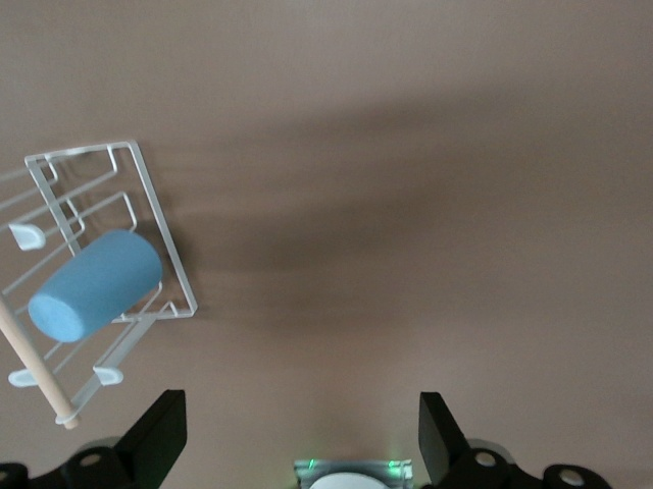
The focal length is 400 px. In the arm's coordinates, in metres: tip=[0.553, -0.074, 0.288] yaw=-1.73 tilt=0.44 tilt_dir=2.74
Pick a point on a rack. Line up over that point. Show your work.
Rack: at (92, 191)
Going straight down, the gripper lands at: (350, 172)
Error right in the image ≈ -0.301 m
Error up in the image ≈ -0.027 m
Image right, in the arm's axes = (cos(yaw), sin(yaw)) = (cos(-1.73), sin(-1.73)) = (-0.159, -0.987)
Image up, in the arm's axes = (-sin(yaw), cos(yaw)) = (0.987, -0.159)
Move = error right * image right + error up * image up = -0.301 * (-0.159, -0.987) + (-0.027) * (0.987, -0.159) = (0.021, 0.301) m
Goal = tip + move = (0.553, -0.074) + (0.021, 0.301) = (0.574, 0.227) m
Length of the move = sqrt(0.021^2 + 0.301^2) = 0.302 m
Lined up before moving (within 0.02 m)? 0.302 >= 0.02, so no
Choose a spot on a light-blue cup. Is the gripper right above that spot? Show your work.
Light-blue cup: at (114, 272)
Going straight down, the gripper lands at: (350, 172)
Error right in the image ≈ -0.222 m
Error up in the image ≈ -0.070 m
Image right, in the arm's axes = (cos(yaw), sin(yaw)) = (cos(-1.73), sin(-1.73)) = (-0.159, -0.987)
Image up, in the arm's axes = (-sin(yaw), cos(yaw)) = (0.987, -0.159)
Move = error right * image right + error up * image up = -0.222 * (-0.159, -0.987) + (-0.070) * (0.987, -0.159) = (-0.034, 0.230) m
Goal = tip + move = (0.553, -0.074) + (-0.034, 0.230) = (0.519, 0.156) m
Length of the move = sqrt((-0.034)^2 + 0.230^2) = 0.232 m
Lined up (within 0.02 m)? 0.232 >= 0.02, so no
